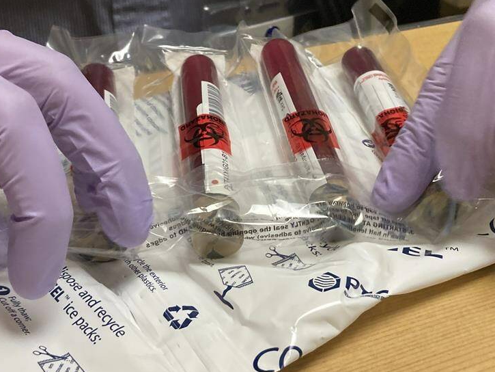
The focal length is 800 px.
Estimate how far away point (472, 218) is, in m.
0.36
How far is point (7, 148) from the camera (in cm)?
30.2
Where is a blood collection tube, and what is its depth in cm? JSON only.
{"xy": [207, 161], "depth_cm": 36.2}
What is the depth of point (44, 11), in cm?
52.9
